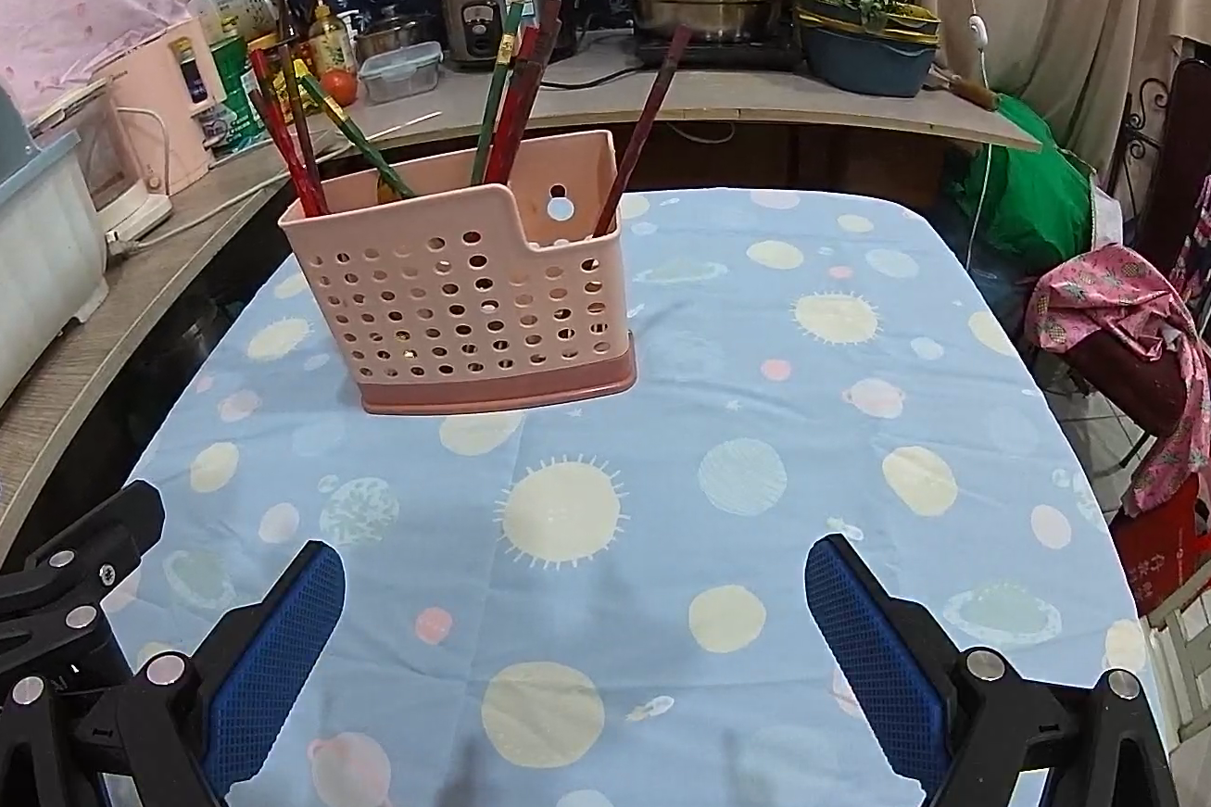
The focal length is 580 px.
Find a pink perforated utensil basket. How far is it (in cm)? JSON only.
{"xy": [457, 297], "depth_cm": 30.4}
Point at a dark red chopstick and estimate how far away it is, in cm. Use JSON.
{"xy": [683, 34], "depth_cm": 26.1}
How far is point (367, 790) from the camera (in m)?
0.197
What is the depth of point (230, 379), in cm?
42.1
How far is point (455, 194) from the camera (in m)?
0.259
